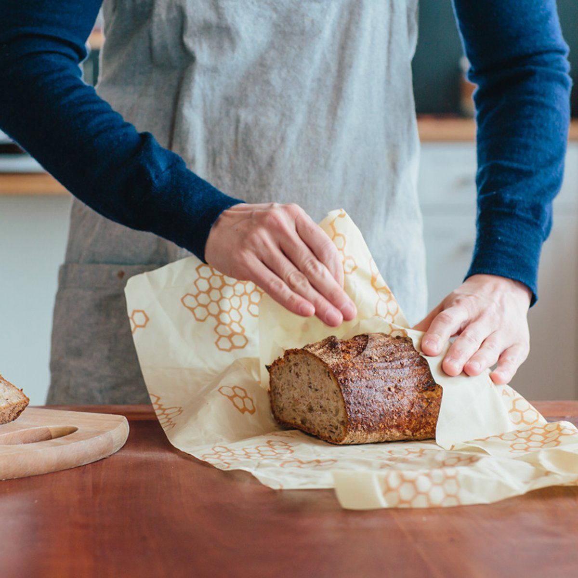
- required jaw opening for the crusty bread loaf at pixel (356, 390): 11.4 centimeters
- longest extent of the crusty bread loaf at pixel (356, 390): 18.0 centimeters
